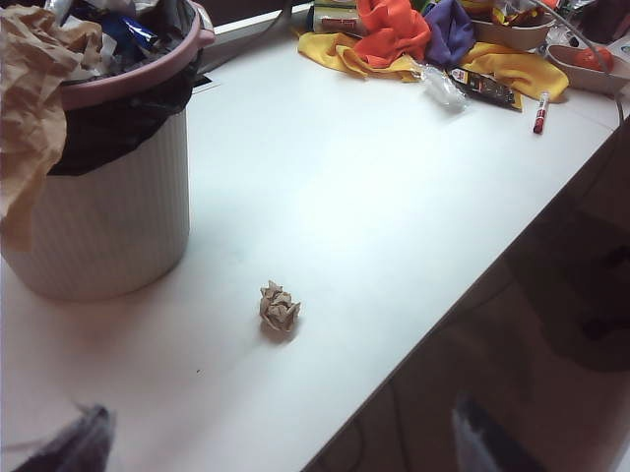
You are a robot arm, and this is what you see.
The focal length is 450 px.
From the camera, how far is the red marker in inches? Just the number. (Use null if it's out of view.)
Answer: 33.5
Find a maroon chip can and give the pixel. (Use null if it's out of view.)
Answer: null
Answer this for the image: the surface at <242, 270> closer to the camera than the surface at <481, 386>? Reply YES or NO.
Answer: YES
Which one's nearer, the surface at <97, 161> or the surface at <117, 442>?
Answer: surface at <97, 161>
